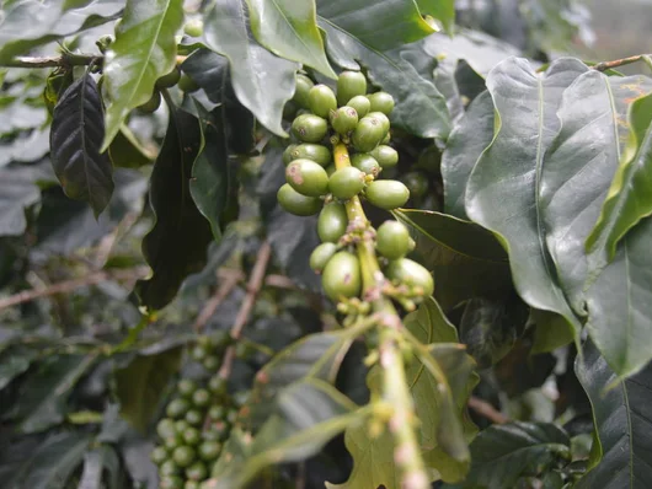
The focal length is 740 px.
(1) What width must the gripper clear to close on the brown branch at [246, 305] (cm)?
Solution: 0.8cm
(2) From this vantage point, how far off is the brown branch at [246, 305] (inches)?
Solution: 19.0in
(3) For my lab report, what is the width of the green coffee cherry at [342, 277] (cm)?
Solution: 1.1cm
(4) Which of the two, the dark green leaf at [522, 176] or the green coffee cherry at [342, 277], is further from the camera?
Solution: the dark green leaf
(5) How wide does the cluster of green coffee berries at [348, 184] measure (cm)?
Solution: 4.1cm
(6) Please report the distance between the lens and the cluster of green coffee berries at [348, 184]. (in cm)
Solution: 23.5cm
